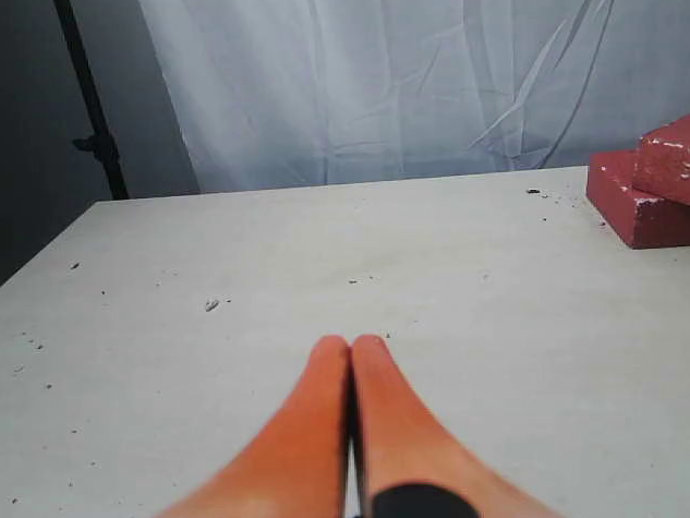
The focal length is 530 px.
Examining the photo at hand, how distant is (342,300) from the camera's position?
19.00 inches

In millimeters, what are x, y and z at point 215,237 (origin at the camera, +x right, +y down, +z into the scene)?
(-150, -25, 620)

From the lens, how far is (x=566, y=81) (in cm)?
67.8

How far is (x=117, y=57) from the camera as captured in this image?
28.50 inches

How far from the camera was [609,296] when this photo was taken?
440mm

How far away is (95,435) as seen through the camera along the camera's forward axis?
0.38 meters

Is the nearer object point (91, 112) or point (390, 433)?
point (390, 433)

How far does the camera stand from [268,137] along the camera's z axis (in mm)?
752

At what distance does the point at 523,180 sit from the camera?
0.66m

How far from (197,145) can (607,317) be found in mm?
584

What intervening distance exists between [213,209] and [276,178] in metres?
0.13

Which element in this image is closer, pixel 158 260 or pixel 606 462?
pixel 606 462

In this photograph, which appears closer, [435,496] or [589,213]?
[435,496]

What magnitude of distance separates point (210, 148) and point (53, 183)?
0.25 m

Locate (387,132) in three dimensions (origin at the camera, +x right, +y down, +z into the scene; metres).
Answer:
(0.058, -0.173, 0.728)

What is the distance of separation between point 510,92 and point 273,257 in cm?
38.2

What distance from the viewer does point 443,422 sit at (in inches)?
13.84

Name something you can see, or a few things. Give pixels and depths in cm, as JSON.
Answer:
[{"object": "bricks", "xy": [645, 194], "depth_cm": 48.8}]
